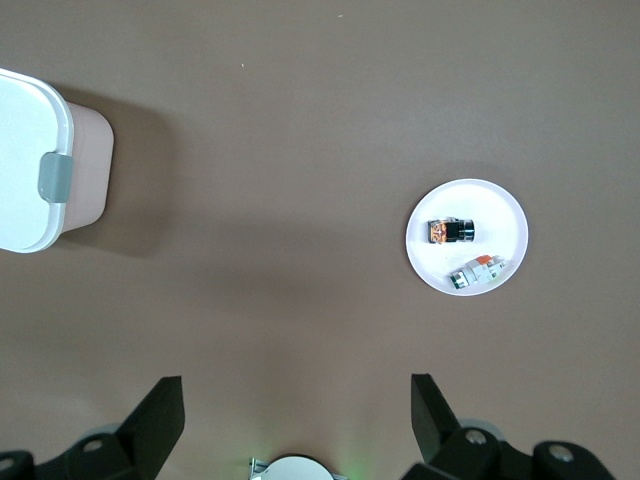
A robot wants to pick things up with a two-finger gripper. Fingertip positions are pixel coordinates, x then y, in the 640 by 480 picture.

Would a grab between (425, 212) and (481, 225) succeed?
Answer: No

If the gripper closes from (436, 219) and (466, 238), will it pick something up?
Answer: No

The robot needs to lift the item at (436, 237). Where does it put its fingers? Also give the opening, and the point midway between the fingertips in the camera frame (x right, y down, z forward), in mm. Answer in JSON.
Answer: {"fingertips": [[448, 211], [451, 246]], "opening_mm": 55, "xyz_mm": [202, -19, 611]}

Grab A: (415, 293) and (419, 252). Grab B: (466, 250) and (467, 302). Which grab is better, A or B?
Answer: B

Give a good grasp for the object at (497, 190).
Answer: [[490, 201], [504, 182]]

